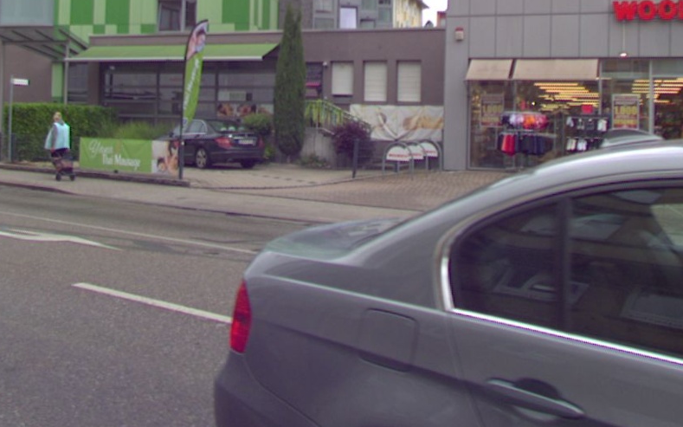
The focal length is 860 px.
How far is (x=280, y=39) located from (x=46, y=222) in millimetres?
16755

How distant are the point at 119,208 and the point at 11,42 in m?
17.4

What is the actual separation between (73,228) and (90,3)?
23.2 meters

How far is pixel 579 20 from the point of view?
22.2m

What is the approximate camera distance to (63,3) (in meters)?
32.5

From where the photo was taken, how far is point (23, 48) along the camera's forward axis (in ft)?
101

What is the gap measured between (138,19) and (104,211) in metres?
19.2

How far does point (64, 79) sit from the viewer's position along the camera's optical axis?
108 feet

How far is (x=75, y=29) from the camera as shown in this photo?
32483mm

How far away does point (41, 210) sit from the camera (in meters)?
14.1

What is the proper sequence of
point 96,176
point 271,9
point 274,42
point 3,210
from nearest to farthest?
1. point 3,210
2. point 96,176
3. point 274,42
4. point 271,9

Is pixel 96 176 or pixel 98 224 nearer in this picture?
pixel 98 224

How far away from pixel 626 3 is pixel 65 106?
1774cm

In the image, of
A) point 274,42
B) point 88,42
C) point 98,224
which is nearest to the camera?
point 98,224

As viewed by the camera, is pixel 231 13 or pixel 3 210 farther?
pixel 231 13

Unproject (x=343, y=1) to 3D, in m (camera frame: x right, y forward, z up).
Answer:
(0.06, 41.22, 10.03)

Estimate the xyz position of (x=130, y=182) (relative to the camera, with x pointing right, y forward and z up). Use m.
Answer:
(-5.27, 21.30, 0.74)

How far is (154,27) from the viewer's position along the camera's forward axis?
1258 inches

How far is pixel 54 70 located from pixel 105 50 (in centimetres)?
459

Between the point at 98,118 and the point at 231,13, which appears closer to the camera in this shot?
the point at 98,118

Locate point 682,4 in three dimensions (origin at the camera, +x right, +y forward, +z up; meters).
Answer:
(8.37, 21.27, 5.00)

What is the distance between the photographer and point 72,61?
2834cm

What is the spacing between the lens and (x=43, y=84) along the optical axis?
33038 millimetres
